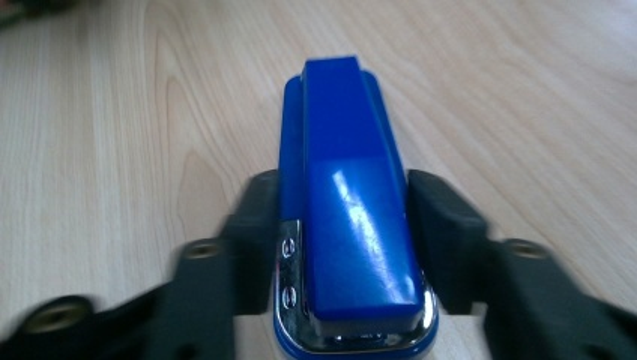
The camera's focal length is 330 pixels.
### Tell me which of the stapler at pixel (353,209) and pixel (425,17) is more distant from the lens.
pixel (425,17)

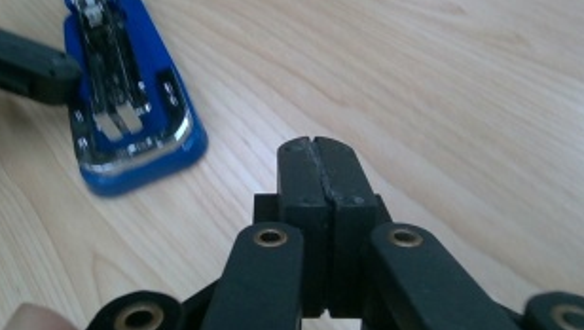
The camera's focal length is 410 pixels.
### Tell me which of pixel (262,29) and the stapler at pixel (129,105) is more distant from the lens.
pixel (262,29)

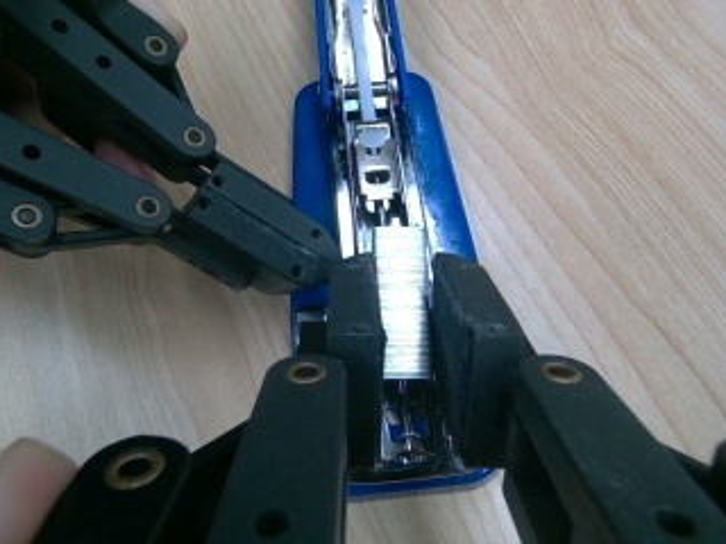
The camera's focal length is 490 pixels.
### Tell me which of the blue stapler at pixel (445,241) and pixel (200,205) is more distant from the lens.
the blue stapler at pixel (445,241)

